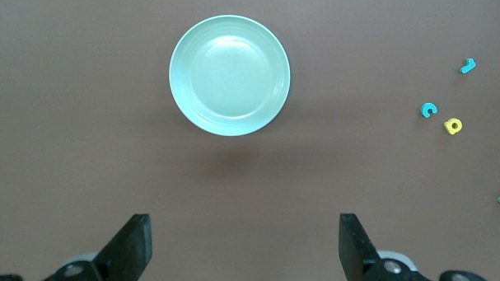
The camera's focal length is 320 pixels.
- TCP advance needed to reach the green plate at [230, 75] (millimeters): 384
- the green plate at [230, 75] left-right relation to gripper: left
